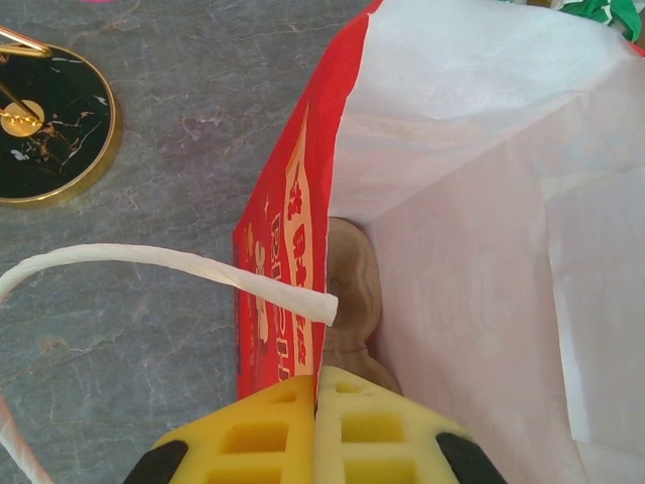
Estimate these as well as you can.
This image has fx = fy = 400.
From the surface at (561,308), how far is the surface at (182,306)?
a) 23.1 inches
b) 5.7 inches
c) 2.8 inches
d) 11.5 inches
d
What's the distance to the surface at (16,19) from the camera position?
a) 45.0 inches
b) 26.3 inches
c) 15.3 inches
c
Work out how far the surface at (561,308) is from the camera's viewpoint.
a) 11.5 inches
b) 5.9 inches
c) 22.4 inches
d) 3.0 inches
b
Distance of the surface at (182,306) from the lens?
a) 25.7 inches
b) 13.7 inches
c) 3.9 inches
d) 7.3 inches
b
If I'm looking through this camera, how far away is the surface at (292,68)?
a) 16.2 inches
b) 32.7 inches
a
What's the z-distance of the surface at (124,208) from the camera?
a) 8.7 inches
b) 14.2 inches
b
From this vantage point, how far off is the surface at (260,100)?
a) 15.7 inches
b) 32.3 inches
a
